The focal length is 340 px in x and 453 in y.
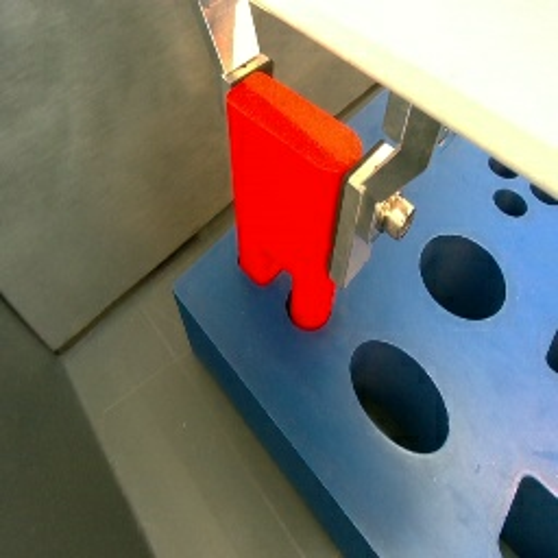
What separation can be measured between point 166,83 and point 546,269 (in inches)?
10.03

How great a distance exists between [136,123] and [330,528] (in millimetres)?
225

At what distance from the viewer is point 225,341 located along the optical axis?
166 millimetres

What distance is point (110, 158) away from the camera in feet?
0.756

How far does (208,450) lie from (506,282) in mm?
173

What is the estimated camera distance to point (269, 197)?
13.5cm

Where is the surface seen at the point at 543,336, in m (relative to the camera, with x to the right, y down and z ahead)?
(0.129, 0.020, 0.160)

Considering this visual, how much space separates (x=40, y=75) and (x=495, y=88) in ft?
0.810

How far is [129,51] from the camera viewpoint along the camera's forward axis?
0.235 m

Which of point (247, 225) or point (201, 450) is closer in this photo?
point (247, 225)

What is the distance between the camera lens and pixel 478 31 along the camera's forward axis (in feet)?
0.210

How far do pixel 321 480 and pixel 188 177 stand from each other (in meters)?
0.190

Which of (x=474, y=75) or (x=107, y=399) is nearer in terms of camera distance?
(x=474, y=75)

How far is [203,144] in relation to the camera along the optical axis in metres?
0.264

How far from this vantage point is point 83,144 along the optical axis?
0.730ft

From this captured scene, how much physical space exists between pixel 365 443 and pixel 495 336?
0.078 meters

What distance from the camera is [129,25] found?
9.25 inches

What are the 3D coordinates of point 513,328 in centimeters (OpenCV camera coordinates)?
(11.6, 1.7, 16.3)

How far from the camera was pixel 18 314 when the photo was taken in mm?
208

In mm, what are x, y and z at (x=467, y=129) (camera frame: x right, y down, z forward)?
(39, -23, 67)

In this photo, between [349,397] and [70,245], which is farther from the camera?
[70,245]

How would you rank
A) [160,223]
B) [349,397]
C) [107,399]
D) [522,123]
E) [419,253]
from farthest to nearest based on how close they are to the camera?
[160,223] → [107,399] → [419,253] → [349,397] → [522,123]

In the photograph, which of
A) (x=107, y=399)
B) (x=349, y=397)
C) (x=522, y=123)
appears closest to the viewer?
(x=522, y=123)
